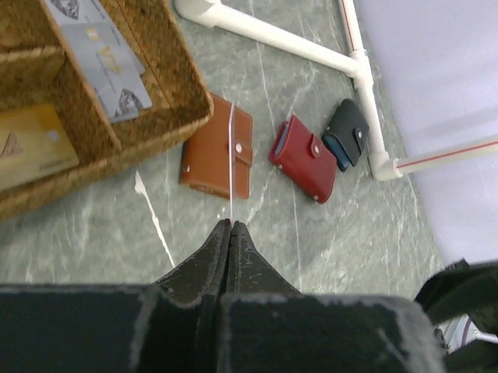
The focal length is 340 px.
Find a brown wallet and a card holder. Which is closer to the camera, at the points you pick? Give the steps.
Brown wallet: at (205, 170), depth ≈ 33.9 cm
Card holder: at (299, 155), depth ≈ 43.5 cm
Depths: 33.9 < 43.5
Closer to the camera: brown wallet
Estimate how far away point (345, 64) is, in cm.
56.4
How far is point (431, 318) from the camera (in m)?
0.261
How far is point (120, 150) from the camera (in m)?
0.238
